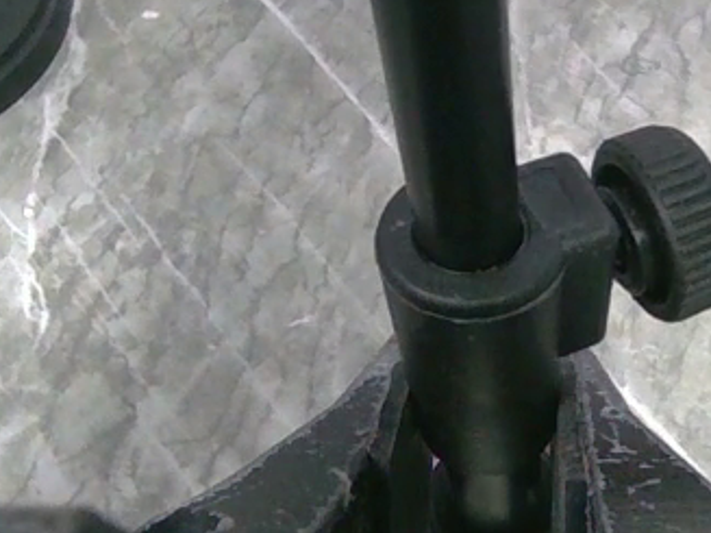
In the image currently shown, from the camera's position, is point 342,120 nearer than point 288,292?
No

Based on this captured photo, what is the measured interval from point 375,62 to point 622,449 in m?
0.236

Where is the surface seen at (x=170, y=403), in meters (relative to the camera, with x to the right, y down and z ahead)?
(-0.047, 0.036, 0.261)

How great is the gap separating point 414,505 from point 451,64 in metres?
0.044

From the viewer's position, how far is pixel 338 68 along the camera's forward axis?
311 millimetres

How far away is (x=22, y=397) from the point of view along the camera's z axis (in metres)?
0.264

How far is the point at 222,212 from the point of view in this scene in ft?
0.945

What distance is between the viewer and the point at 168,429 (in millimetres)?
258

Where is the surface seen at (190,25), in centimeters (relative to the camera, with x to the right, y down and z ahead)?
(-5.2, -7.9, 32.2)

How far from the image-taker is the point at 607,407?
10.5cm

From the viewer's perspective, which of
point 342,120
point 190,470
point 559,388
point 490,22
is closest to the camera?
point 490,22

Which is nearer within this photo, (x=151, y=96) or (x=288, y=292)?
(x=288, y=292)

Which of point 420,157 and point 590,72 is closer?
point 420,157

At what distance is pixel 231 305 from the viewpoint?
0.273m

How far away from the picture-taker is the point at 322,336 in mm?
268

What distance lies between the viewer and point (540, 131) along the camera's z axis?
0.975 ft

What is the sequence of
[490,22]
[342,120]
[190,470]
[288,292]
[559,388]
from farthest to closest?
1. [342,120]
2. [288,292]
3. [190,470]
4. [559,388]
5. [490,22]

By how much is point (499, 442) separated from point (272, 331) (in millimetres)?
169

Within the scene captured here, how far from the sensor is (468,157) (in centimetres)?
7.8

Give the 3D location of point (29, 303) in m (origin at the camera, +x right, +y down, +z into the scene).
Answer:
(-0.086, 0.010, 0.277)

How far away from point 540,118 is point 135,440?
153mm
